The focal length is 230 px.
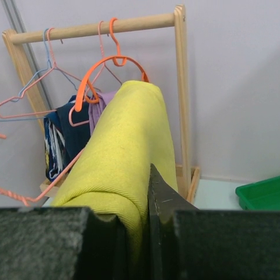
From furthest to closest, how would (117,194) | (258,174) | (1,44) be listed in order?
(258,174)
(1,44)
(117,194)

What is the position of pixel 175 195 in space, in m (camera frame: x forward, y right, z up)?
(0.091, 0.014, -0.022)

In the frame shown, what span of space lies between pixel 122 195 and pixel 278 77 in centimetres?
71.0

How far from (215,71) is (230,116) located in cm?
15.4

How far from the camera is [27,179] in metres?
0.865

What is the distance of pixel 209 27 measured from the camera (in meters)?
0.625

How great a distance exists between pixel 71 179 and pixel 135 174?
26 mm

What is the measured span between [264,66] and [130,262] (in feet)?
2.322

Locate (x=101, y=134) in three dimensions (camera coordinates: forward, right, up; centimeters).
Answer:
(11.4, -1.9, 0.2)

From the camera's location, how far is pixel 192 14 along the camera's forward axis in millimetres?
622

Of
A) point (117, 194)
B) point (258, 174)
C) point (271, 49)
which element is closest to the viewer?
point (117, 194)

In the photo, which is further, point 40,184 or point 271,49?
point 40,184

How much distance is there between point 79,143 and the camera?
695 mm

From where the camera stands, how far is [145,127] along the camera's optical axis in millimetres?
138

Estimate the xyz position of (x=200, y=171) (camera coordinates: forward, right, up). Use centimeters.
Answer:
(88.2, 23.4, -12.1)

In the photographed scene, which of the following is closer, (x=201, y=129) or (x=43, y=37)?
(x=43, y=37)

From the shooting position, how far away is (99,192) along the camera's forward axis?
82 millimetres

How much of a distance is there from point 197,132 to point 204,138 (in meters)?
0.038

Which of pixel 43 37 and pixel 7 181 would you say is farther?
pixel 7 181

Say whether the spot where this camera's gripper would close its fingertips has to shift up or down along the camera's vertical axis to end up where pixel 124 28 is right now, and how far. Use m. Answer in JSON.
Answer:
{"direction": "up", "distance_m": 0.283}

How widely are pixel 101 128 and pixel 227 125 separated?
27.98 inches

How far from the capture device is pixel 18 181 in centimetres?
82.8

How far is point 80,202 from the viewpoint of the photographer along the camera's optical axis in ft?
0.255

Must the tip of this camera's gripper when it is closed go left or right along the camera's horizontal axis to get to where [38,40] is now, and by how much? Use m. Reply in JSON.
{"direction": "left", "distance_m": 0.284}

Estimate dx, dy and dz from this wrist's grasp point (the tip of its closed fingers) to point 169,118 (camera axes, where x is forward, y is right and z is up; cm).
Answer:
(66.3, 10.5, 9.3)

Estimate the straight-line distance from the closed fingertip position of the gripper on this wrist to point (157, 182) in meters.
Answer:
0.044

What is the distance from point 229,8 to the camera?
23.19 inches
